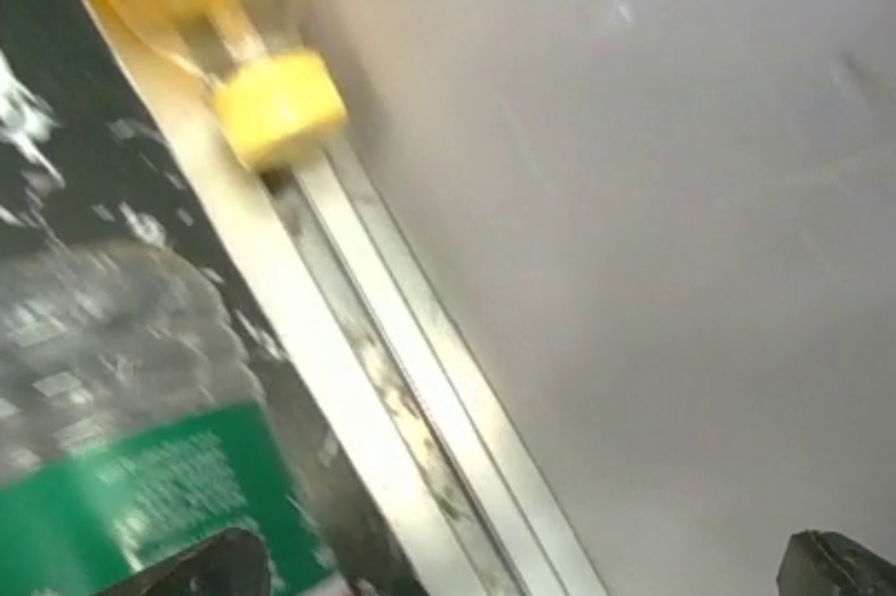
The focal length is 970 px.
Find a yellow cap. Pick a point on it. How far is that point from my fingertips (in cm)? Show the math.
Where the fingertips would meet: at (520, 550), depth ~ 14.9 cm
Yellow cap: at (276, 103), depth ~ 22.9 cm
Ahead = object depth - fingertip depth = 22.9 - 14.9 = 8.0 cm
Right of the fingertips ~ -6.3 cm
Down from the fingertips ~ -9.8 cm
Straight-line distance = sqrt(ahead**2 + right**2 + down**2) = sqrt(8.0**2 + (-6.3)**2 + (-9.8)**2) = 14.1 cm
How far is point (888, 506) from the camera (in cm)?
14.5
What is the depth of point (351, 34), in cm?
22.5
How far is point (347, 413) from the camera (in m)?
0.236
